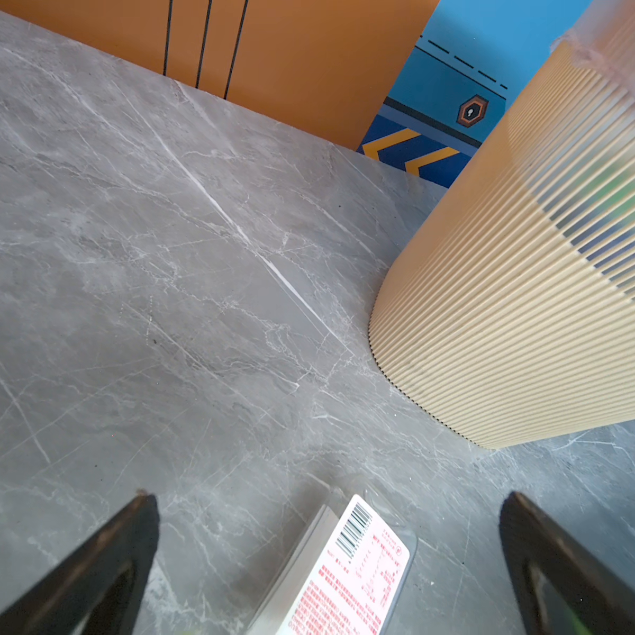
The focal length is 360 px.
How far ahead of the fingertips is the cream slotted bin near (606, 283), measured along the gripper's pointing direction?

11.9 cm

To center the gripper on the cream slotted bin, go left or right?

Right

